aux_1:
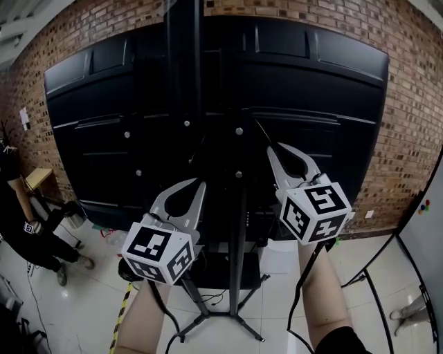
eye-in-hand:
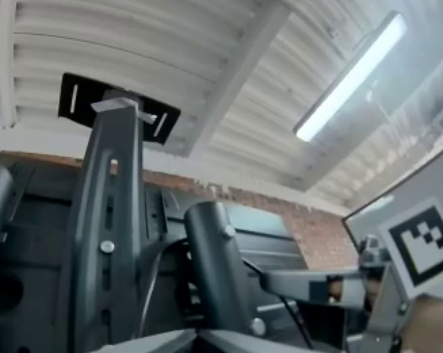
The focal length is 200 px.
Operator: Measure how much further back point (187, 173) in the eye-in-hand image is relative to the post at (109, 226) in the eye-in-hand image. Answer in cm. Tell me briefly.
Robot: by 130.6 centimetres
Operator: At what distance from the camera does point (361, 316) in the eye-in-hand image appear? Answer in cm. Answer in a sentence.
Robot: It's about 15.0 centimetres away.
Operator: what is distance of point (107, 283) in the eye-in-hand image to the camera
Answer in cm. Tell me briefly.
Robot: Approximately 12.4 centimetres.
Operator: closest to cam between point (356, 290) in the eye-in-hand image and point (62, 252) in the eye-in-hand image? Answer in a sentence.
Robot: It looks like point (62, 252) in the eye-in-hand image is nearer.
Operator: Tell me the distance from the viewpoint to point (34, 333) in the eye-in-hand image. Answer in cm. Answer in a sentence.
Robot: Its depth is about 6.9 centimetres.
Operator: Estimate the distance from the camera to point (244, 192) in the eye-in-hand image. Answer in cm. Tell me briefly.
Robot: 169.8 centimetres from the camera.
